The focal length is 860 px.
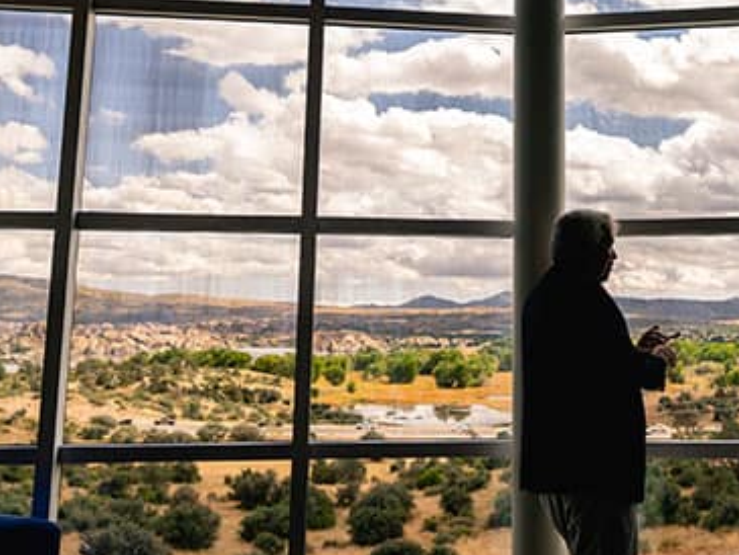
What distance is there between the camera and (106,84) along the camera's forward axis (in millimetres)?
3862

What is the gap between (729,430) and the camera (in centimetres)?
332

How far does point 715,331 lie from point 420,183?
1.41 metres

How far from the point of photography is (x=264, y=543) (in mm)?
3672

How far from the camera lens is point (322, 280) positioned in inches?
147

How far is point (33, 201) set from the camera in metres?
3.82

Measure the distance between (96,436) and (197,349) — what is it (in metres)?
0.51

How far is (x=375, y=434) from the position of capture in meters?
3.65

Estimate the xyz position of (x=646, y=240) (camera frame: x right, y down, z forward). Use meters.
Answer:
(1.21, -0.16, 3.50)

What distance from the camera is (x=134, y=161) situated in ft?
12.5

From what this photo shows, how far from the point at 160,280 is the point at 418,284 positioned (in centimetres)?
105

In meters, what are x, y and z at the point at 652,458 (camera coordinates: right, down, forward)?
(1.21, 0.76, 3.44)

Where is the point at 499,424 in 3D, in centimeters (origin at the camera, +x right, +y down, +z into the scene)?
(59, 61, 358)

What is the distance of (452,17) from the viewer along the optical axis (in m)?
3.75

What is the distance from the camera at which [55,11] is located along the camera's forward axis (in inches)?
153

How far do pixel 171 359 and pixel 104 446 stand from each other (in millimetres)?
413

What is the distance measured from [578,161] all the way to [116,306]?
2004 millimetres
